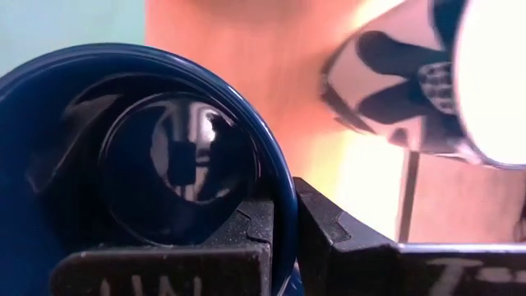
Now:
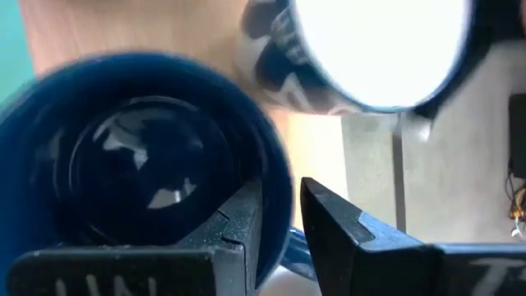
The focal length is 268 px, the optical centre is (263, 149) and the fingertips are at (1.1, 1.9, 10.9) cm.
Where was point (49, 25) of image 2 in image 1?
[169, 21]
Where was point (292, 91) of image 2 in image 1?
[409, 129]
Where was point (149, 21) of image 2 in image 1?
[253, 27]
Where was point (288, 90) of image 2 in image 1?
[402, 126]
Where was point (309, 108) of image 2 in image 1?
[416, 145]
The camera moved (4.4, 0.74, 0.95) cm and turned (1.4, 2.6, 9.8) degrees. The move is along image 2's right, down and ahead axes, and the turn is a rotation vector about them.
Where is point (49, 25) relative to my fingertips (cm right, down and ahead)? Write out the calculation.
Same point in image 1: (169, 21)
Lens distortion: small
With the camera's turn undone = (169, 21) rotated by (-1.4, -2.6, -9.8) degrees = (136, 46)
Parallax in x = 136 - 49 = 87 px
Pixels from centre = 136 - 263 = -127 px
Depth = (focal length * move right - pixels from centre * move ahead) / parallax = (268 * 4.4 - (-127) * 0.95) / 87 = (1179.2 - (-120.65)) / 87 = 1299.85 / 87 = 14.9 cm
Right of the camera ~ -12.1 cm
Down from the camera ~ -7.0 cm
Offset = (right, down, depth) - fingertips = (-12.1, -7.0, 14.9) - (1.1, 1.9, 10.9) = (-13.2, -8.9, 4.0) cm
If I closed now, would that point be between the fingertips? no
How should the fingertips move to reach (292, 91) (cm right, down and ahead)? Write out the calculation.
Same point in image 1: (409, 129)
Lens distortion: small
With the camera's turn undone = (409, 129) rotated by (-1.4, -2.6, -9.8) degrees = (389, 113)
Parallax in x = 389 - 292 = 97 px
Pixels from centre = 389 - 263 = 126 px
Depth = (focal length * move right - pixels from centre * move ahead) / parallax = (268 * 4.4 - 126 * 0.95) / 97 = (1179.2 - 119.7) / 97 = 1059.5 / 97 = 10.9 cm
Right of the camera = (x - centre x) * depth / focal length = (292 - 263) * 10.9 / 268 = 1.2 cm
Down from the camera = (y - centre y) * depth / focal length = (91 - 149) * 10.9 / 268 = -2.4 cm
Offset = (right, down, depth) - fingertips = (1.2, -2.4, 10.9) - (1.1, 1.9, 10.9) = (0.1, -4.3, 0.0) cm
If I closed now, would that point be between the fingertips? no
